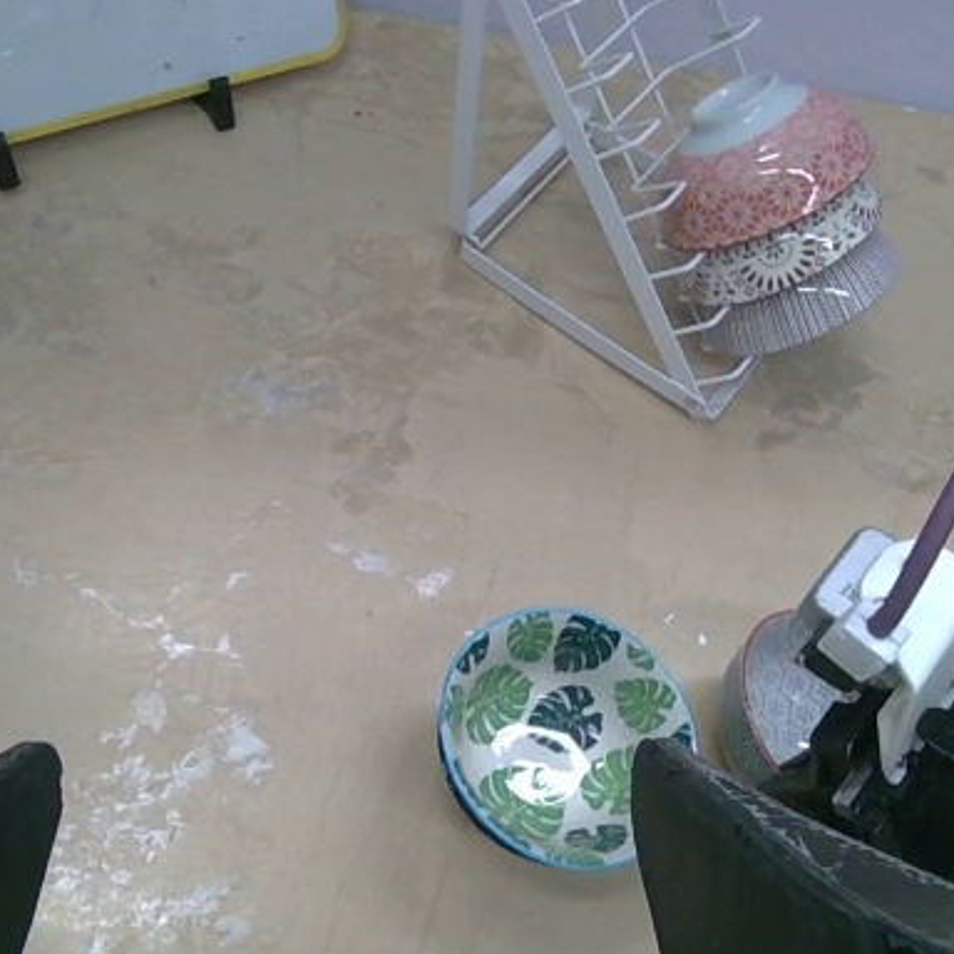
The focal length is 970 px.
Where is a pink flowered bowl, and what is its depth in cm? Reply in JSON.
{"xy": [773, 147], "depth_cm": 49.3}
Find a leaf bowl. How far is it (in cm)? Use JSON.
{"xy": [552, 694], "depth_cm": 48.8}
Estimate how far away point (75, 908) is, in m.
0.446
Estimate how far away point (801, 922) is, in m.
0.085
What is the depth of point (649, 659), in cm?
46.0
